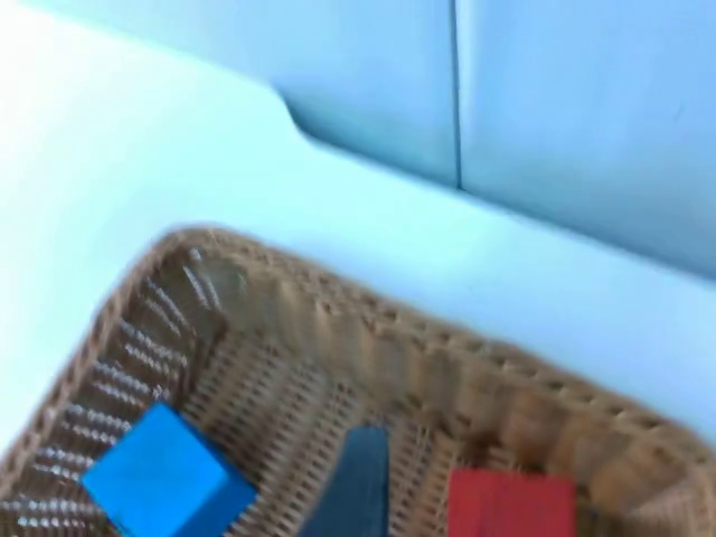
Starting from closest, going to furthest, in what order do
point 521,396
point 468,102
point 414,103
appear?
point 521,396
point 468,102
point 414,103

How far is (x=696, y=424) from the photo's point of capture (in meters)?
0.330

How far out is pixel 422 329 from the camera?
304 millimetres

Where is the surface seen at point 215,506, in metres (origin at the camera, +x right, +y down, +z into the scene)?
(-0.063, 0.098, 0.306)

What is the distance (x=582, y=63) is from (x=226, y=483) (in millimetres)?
244

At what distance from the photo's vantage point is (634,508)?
0.295 metres

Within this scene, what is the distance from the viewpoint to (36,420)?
0.318 metres

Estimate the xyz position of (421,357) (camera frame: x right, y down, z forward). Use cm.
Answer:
(2.9, 3.2, 31.0)

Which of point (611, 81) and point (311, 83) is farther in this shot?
point (311, 83)

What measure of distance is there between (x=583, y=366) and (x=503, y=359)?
0.077m

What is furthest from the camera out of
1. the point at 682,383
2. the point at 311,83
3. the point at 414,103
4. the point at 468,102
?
the point at 311,83

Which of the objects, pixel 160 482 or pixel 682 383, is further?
pixel 682 383

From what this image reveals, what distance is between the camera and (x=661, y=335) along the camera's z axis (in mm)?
349

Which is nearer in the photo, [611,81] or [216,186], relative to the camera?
[611,81]

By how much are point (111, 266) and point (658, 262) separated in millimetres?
332

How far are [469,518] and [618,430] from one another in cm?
6.9

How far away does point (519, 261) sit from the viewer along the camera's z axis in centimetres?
37.6

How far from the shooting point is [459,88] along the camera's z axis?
363 mm

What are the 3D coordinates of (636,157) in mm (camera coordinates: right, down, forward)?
(139, -65, 343)

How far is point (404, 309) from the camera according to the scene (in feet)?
1.012

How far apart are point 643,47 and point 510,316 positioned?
144 mm

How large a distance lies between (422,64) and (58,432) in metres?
0.258

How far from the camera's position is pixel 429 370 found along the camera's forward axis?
31.4 centimetres
